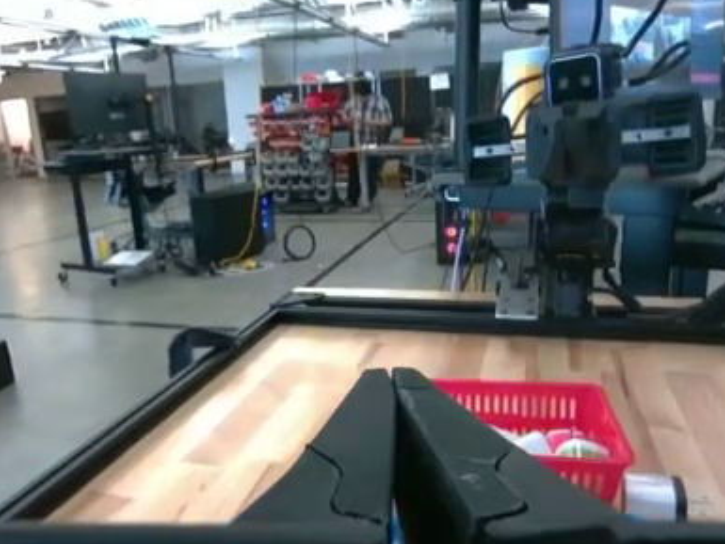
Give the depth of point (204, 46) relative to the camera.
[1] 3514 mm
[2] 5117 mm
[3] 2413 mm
2
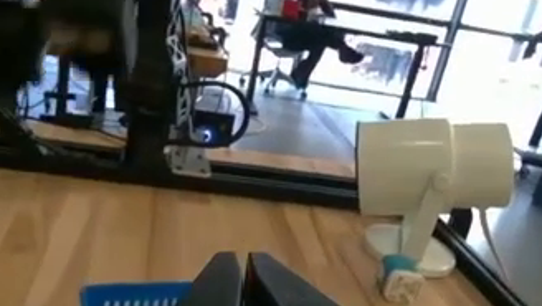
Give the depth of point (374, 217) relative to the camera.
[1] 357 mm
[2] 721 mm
2
